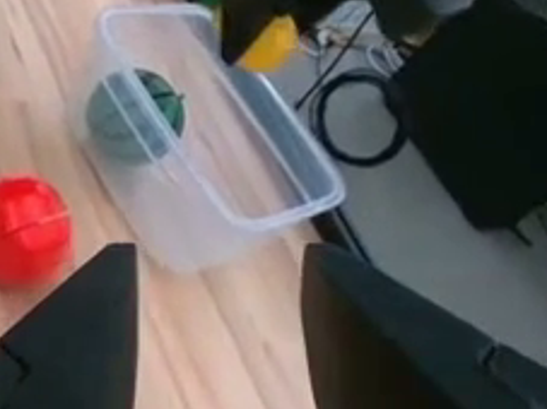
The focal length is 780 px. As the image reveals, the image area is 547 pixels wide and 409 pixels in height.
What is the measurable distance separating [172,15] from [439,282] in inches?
76.58

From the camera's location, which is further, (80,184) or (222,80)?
(222,80)

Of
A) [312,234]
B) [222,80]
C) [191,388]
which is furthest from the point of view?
[312,234]

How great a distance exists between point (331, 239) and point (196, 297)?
152 mm

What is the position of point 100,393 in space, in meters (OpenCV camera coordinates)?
(-0.016, 0.017, 0.071)

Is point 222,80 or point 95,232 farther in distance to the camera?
point 222,80

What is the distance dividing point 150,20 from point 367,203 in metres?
1.905

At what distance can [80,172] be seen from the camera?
50.6cm

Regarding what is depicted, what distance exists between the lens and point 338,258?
10.1 centimetres

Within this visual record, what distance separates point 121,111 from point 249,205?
14.6 cm

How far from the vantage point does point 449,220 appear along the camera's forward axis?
262.1cm

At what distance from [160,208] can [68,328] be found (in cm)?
40.6

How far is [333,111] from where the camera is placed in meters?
2.609

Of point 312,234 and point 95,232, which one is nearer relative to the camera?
point 95,232

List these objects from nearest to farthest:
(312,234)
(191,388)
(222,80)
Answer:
(191,388) < (222,80) < (312,234)

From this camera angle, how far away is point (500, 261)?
104.44 inches

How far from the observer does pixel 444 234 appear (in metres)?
2.548

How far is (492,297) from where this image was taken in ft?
8.195

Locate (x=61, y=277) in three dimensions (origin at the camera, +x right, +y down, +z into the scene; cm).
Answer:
(-12.5, 4.3, 44.8)

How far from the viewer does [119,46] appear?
0.470 m

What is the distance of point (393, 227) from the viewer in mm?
2402

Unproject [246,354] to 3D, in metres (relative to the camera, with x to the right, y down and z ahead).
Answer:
(-0.019, 0.095, 0.507)

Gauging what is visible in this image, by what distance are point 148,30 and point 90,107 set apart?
70 millimetres
